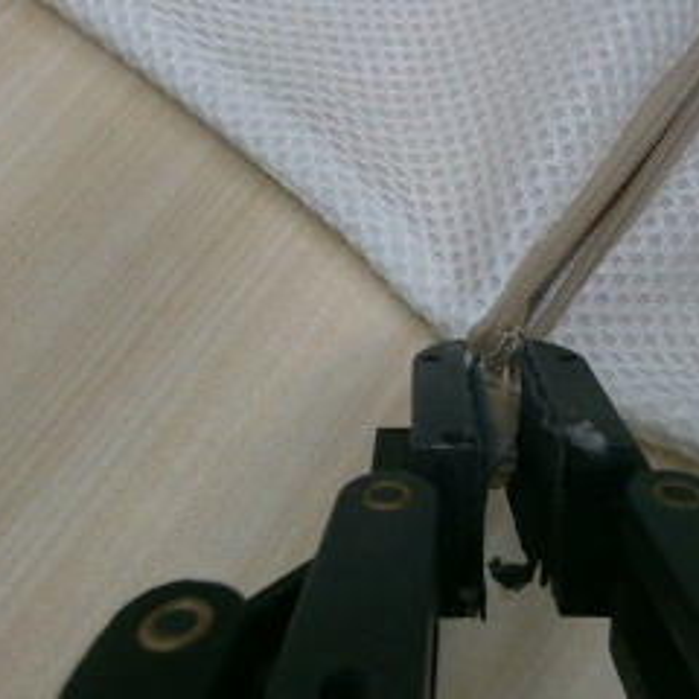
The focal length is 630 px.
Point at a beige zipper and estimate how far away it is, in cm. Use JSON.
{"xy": [560, 263], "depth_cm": 12.3}
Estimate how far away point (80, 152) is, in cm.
13.6
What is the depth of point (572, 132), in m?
0.124
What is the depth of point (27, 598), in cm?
11.6
